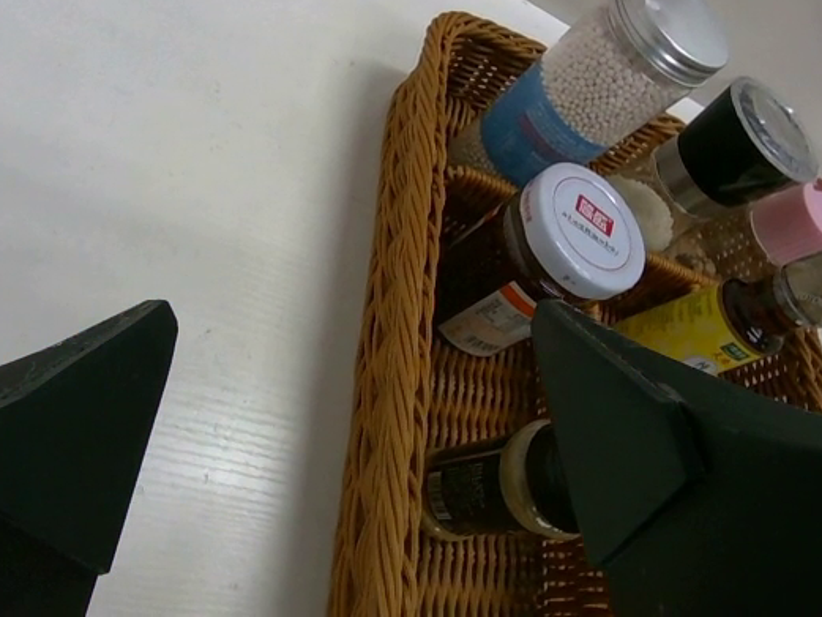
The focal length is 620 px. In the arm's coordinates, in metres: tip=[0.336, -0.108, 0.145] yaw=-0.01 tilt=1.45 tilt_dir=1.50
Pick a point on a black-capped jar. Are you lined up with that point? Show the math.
Black-capped jar: pixel (737, 144)
Where the gripper would land if it went straight down: (202, 439)
Error right in the picture: about 0.202 m
Error up in the picture: about 0.133 m
Picture right, in the arm's axes = (cos(yaw), sin(yaw)) = (cos(-0.01), sin(-0.01)) = (1.000, -0.010)
Picture up, in the arm's axes = (-sin(yaw), cos(yaw)) = (0.010, 1.000)
Move = error right * picture right + error up * picture up = 0.202 * (1.000, -0.010) + 0.133 * (0.010, 1.000) = (0.203, 0.131) m
New position = tip + move = (0.336, -0.108) + (0.203, 0.131) = (0.539, 0.023) m
Distance to move = sqrt(0.203^2 + 0.131^2) = 0.242 m
Lined up (within 0.02 m)? 0.242 >= 0.02, so no
